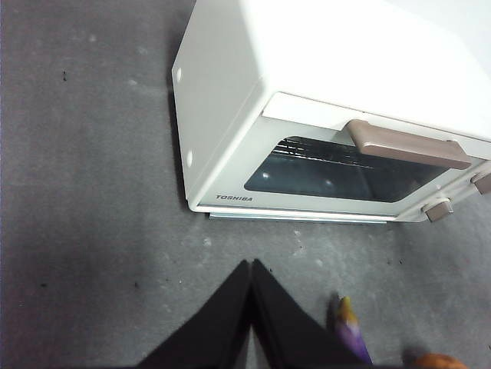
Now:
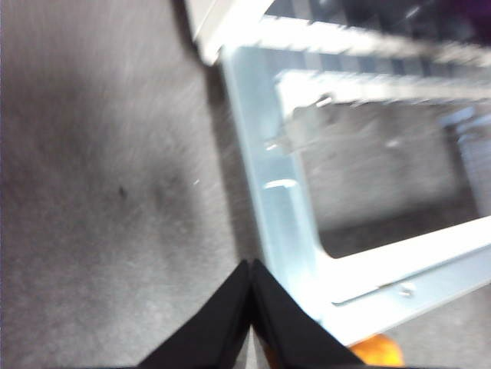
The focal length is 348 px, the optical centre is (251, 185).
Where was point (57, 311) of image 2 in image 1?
[91, 351]
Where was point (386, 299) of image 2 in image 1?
hidden
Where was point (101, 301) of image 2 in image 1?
[116, 348]
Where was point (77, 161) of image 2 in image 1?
[114, 265]
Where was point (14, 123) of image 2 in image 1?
[84, 244]
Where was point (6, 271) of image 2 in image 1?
[68, 324]
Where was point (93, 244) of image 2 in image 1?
[116, 314]
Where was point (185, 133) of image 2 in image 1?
[176, 252]
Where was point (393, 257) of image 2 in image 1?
hidden
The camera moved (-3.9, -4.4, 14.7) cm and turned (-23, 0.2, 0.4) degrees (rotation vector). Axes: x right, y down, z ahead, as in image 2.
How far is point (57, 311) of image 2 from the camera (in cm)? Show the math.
Same point in image 1: (91, 351)
Lens distortion: small
Without the rotation = (91, 351) rotated by (23, -0.2, -0.4) degrees = (106, 201)
Disparity in y = 201 − 311 = -110 px
Pixels from centre = 201 − 185 = 16 px
Depth = (focal length × move down − pixels from centre × move ahead) ÷ disparity = (348 × (-4.4) − 16 × 14.7) ÷ (-110) = (-1531.2 − 235.2) ÷ (-110) = -1766.4 ÷ (-110) = 16.1 cm
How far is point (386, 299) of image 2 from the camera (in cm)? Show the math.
Same point in image 1: hidden, so can't triangulate
Estimated depth ≈ 19.5 cm
